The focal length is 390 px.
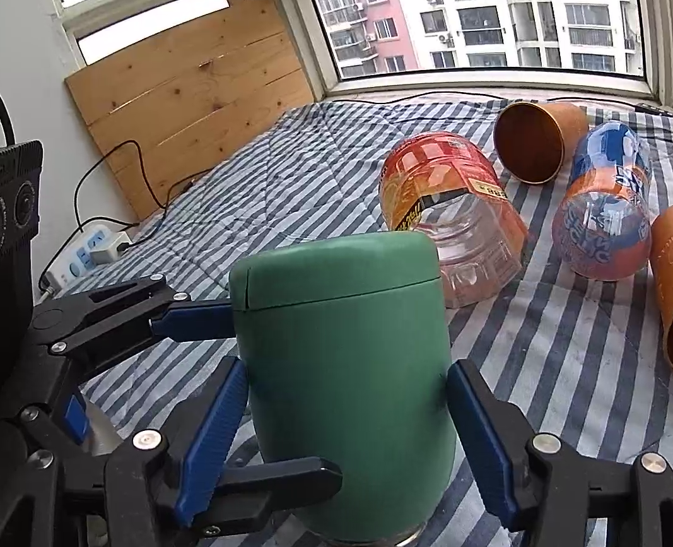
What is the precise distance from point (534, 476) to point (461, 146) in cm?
20.9

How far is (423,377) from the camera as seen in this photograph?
0.111m

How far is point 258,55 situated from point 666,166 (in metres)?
0.694

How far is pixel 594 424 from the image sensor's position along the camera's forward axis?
0.145 m

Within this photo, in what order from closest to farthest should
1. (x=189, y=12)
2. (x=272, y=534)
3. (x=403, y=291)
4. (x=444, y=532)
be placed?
(x=403, y=291), (x=444, y=532), (x=272, y=534), (x=189, y=12)

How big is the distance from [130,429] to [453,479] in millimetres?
215

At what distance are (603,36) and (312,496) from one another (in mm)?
681

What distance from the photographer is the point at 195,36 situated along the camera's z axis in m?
0.561

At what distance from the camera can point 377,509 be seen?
4.29 inches

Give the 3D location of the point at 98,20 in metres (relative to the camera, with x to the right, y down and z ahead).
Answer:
(-0.401, -0.416, 0.456)

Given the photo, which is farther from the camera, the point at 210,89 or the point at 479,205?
the point at 210,89

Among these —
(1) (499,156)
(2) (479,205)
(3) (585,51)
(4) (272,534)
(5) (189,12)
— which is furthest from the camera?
(5) (189,12)

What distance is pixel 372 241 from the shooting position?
106 mm

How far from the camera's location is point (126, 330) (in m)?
0.144

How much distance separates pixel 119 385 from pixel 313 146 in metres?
0.399

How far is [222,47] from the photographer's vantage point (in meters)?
0.603

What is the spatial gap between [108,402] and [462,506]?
26.6 centimetres

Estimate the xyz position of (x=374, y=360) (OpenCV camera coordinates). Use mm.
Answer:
(10, 24, 105)

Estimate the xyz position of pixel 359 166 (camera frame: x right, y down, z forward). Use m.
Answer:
(0.026, -0.120, 0.430)

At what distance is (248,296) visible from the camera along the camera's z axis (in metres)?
0.111

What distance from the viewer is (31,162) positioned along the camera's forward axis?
0.350ft

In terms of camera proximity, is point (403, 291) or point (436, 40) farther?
point (436, 40)

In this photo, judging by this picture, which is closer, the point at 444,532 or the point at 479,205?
the point at 444,532
